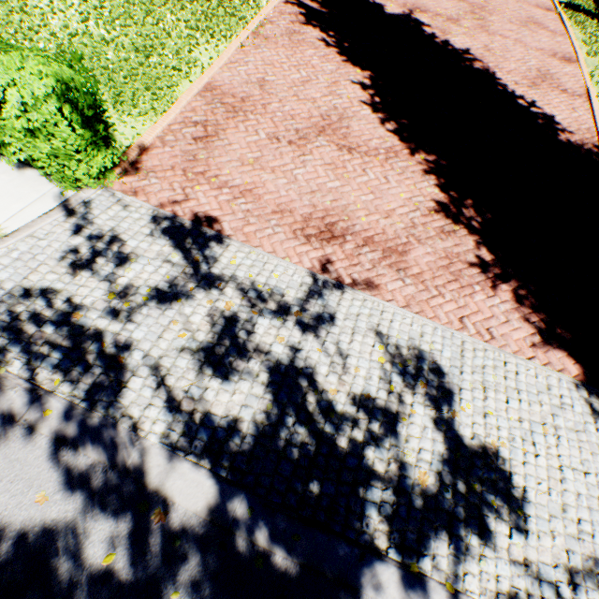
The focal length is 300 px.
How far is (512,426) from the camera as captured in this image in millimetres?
4262

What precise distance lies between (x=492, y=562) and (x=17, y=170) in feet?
29.3

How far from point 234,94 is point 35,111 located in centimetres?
431

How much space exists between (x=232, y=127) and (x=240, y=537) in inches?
281

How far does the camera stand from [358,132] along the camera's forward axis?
22.9 ft

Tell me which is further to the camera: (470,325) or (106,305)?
(470,325)

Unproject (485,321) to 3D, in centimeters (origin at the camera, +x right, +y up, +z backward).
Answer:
(321, -38, -518)

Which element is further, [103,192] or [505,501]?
[103,192]

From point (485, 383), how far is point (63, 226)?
7.03 meters

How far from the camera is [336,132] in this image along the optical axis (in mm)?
6875

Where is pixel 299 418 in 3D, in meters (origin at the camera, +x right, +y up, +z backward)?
(-0.01, -1.52, -3.82)

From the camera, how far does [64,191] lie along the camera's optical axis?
5004 mm

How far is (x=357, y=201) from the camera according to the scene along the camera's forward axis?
603cm

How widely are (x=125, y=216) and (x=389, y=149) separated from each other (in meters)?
5.69

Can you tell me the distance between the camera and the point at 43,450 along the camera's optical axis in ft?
10.7

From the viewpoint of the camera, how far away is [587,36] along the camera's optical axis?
12.1m

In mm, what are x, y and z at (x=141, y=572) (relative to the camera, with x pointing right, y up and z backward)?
(-1526, -2640, -2898)

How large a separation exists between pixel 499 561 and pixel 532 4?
20516mm

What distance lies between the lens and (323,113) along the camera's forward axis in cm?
710

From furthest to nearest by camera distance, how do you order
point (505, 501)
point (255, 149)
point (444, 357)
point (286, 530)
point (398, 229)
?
1. point (255, 149)
2. point (398, 229)
3. point (444, 357)
4. point (505, 501)
5. point (286, 530)

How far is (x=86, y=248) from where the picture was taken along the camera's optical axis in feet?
15.1

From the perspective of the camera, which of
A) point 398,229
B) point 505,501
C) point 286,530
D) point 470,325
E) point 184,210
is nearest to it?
point 286,530
